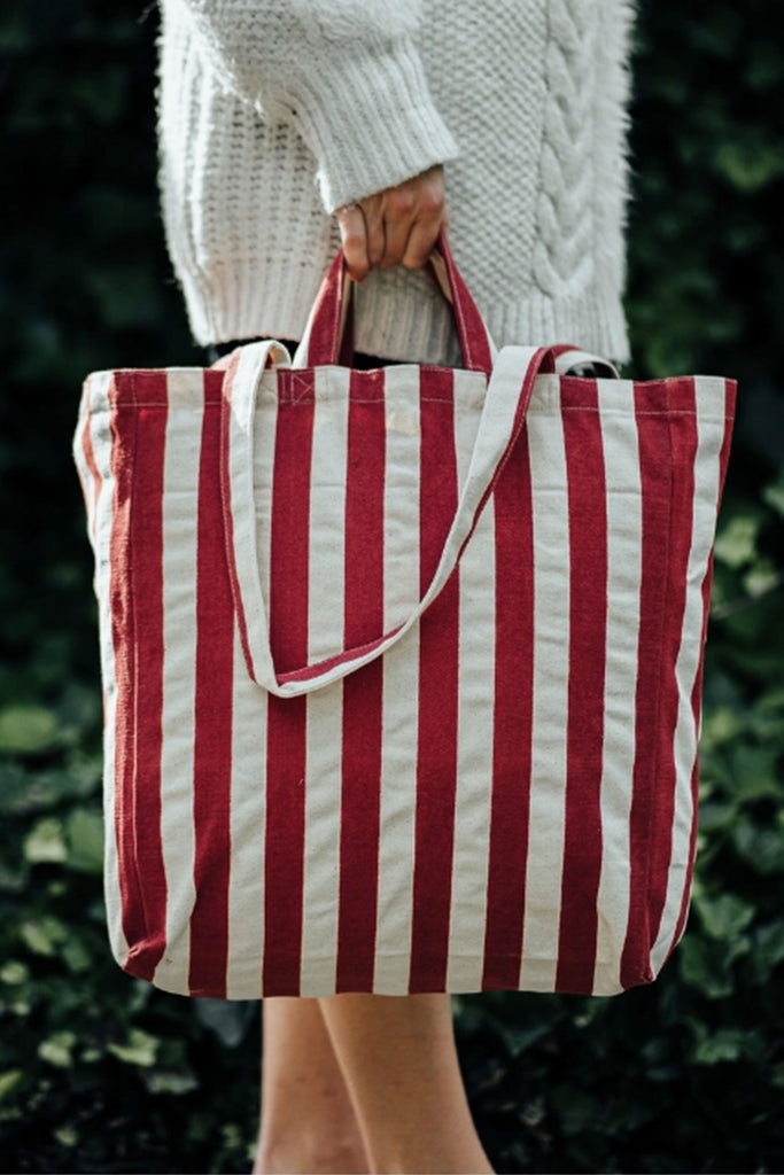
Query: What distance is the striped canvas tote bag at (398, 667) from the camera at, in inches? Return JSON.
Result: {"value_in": 58.5}
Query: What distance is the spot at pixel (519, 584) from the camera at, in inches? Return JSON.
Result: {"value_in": 59.0}
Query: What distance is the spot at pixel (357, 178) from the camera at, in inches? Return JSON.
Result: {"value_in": 60.2}
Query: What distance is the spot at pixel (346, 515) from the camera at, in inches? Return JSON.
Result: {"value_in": 59.0}
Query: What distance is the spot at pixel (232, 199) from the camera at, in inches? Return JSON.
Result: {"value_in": 63.0}
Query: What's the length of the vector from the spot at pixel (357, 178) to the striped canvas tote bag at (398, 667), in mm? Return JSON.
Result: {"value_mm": 330}
